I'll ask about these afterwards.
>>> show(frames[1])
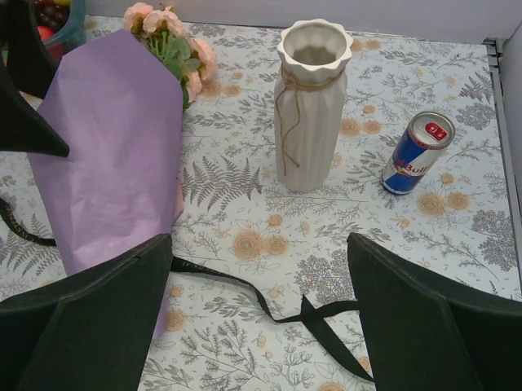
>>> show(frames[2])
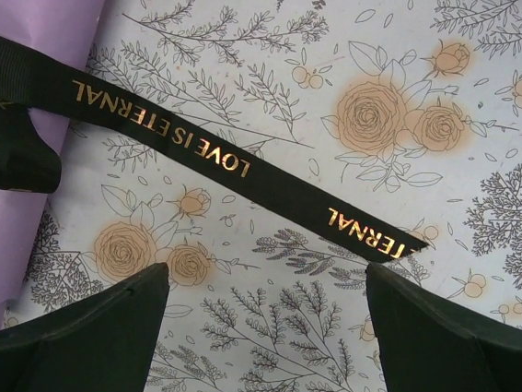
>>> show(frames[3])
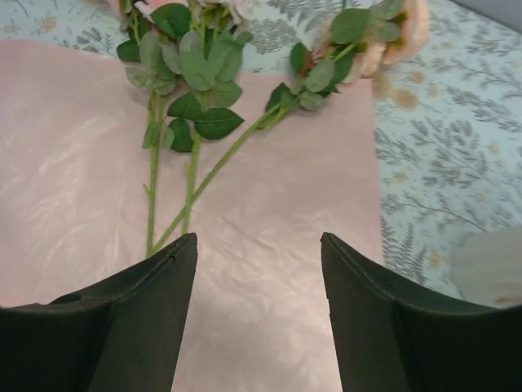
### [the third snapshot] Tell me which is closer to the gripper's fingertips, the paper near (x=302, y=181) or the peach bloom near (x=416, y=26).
the paper

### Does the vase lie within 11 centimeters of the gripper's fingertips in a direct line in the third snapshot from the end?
no

